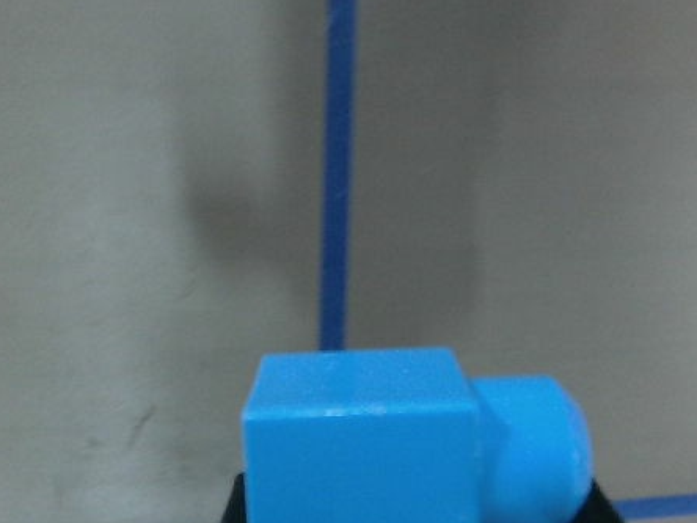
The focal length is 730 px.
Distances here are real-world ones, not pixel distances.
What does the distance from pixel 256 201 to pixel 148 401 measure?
89 mm

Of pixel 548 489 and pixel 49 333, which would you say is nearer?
pixel 548 489

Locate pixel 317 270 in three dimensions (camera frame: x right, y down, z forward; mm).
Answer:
(-12, 4, 283)

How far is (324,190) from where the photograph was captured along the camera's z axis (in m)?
0.277

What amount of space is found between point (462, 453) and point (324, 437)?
0.023 meters

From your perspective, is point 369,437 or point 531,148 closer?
point 369,437

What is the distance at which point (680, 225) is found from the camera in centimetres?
29.9

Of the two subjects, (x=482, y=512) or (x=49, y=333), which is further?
(x=49, y=333)

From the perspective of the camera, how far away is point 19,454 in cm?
28.4

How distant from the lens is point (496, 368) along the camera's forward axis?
0.993 ft

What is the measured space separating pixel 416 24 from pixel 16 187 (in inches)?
6.17

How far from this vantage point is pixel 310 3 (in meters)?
0.261

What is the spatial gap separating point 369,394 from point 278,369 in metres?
0.022

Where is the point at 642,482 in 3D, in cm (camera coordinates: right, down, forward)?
(13.1, 9.8, 32.4)

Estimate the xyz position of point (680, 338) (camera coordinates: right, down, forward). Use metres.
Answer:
(0.143, 0.033, 0.311)

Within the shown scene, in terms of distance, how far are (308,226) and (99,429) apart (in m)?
0.113

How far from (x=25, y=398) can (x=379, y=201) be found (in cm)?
15.3

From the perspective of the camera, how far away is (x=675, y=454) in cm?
32.3

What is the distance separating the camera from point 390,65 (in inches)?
10.61

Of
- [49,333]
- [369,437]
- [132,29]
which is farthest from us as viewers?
[49,333]

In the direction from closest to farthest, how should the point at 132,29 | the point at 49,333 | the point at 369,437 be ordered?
the point at 369,437 < the point at 132,29 < the point at 49,333

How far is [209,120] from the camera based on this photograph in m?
0.266

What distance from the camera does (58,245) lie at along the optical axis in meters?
0.269
